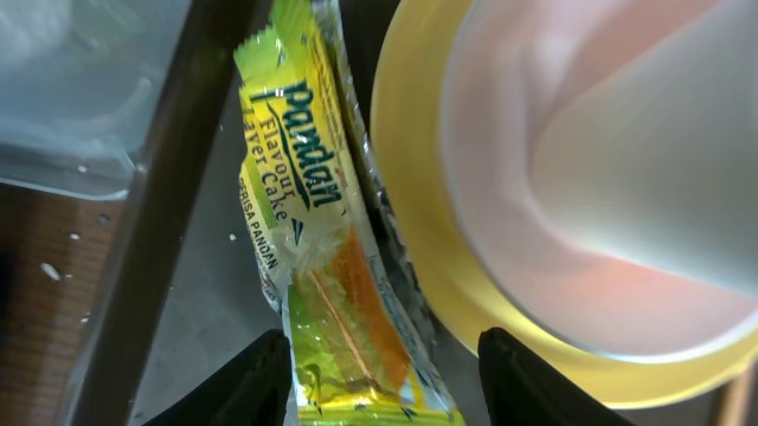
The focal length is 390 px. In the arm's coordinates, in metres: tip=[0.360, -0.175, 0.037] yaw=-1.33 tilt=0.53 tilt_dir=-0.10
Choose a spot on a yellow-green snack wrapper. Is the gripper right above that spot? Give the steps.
Yellow-green snack wrapper: at (367, 382)
Where the gripper would land: (365, 329)
Offset right in the picture ≈ 0.001 m
Offset up in the picture ≈ -0.017 m
Picture right, in the arm's axes = (cos(yaw), sin(yaw)) = (cos(-1.33), sin(-1.33)) = (0.238, -0.971)
Picture up, in the arm's axes = (-sin(yaw), cos(yaw)) = (0.971, 0.238)
Move = offset right · picture right + offset up · picture up = 0.001 · (0.238, -0.971) + (-0.017) · (0.971, 0.238) = (-0.016, -0.005) m
Goal = tip + move = (0.360, -0.175) + (-0.016, -0.005) = (0.344, -0.180) m
Distance to move = √((-0.016)² + (-0.005)²) = 0.017 m
Lined up (within 0.02 m)? 0.017 < 0.02, so yes
